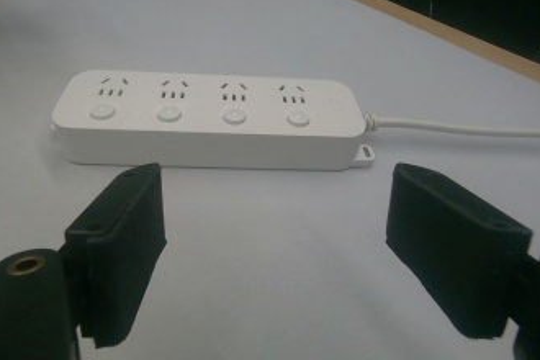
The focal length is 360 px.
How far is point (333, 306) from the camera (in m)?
0.179
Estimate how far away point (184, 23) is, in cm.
39.5
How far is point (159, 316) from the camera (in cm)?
17.0
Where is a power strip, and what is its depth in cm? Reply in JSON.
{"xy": [135, 118], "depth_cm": 22.4}
